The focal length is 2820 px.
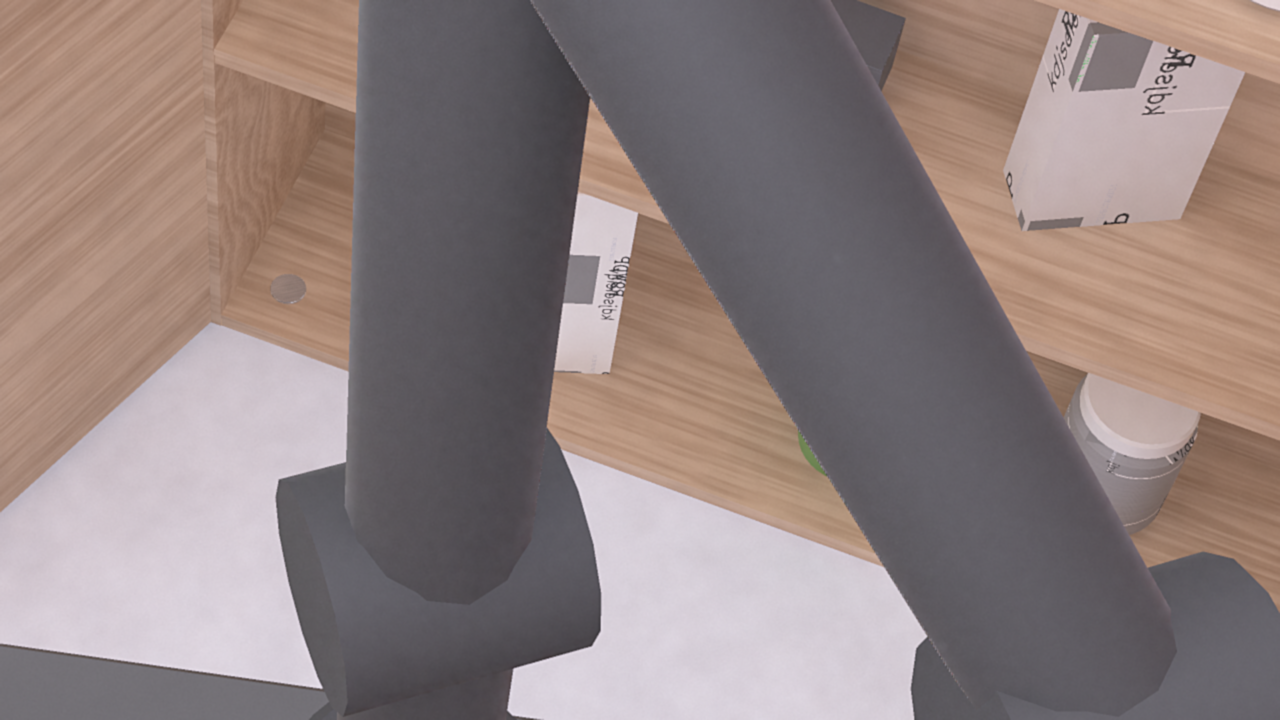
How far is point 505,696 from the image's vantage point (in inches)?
27.03

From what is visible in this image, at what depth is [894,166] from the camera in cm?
47.5

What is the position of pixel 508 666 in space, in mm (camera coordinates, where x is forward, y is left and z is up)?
(647, 30, -70)

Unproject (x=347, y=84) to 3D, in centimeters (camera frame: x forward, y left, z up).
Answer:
(155.4, 16.1, 15.2)

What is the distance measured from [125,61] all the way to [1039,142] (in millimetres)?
488

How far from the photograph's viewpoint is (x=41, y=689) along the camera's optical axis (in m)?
0.79

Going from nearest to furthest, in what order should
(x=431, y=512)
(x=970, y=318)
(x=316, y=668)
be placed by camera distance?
(x=970, y=318) < (x=431, y=512) < (x=316, y=668)

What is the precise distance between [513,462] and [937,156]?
39.87 inches

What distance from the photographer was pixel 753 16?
450mm

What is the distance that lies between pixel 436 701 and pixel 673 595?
104.8cm

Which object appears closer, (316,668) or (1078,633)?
(1078,633)

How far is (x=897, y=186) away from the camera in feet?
1.56

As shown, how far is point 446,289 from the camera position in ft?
1.73

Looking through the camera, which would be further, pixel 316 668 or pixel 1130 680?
pixel 316 668

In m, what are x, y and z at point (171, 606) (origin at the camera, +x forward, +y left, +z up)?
(1.665, 0.276, -0.145)

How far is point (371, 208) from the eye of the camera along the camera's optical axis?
0.52 m

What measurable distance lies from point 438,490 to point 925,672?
107 mm

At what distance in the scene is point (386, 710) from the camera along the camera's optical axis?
0.67 meters

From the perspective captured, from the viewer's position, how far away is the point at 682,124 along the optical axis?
45.7 centimetres

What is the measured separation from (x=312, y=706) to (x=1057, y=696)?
32.5cm

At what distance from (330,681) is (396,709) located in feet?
0.10

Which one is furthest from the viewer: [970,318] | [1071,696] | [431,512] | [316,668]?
[316,668]

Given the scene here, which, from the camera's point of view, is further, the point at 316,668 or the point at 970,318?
the point at 316,668
